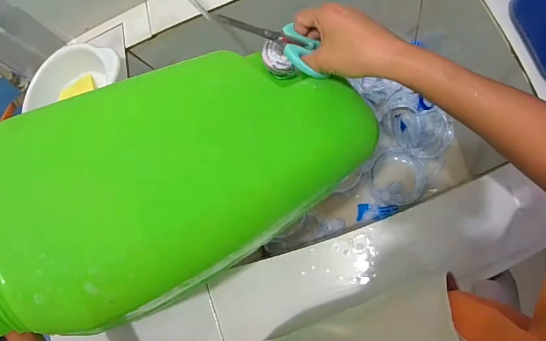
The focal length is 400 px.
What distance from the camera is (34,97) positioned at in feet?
2.00

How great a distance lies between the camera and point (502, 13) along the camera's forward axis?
0.50 m

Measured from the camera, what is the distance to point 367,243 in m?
0.50

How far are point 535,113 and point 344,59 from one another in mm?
174

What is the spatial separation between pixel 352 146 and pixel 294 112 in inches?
3.01

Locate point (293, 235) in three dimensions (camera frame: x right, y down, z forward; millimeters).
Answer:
(47, 153, 922)

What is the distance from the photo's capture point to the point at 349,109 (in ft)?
1.24

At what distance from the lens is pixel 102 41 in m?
0.68

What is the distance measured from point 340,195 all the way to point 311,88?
1.936 feet

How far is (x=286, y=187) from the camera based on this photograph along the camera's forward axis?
0.33m

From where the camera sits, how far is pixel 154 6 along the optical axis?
65.8cm

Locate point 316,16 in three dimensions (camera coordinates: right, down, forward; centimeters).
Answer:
(4.2, -14.2, 35.1)

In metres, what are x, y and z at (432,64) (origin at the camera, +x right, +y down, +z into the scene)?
(0.132, -0.083, 0.301)

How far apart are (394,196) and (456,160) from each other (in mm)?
177

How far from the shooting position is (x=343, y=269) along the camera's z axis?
0.50 meters

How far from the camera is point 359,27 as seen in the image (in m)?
0.32
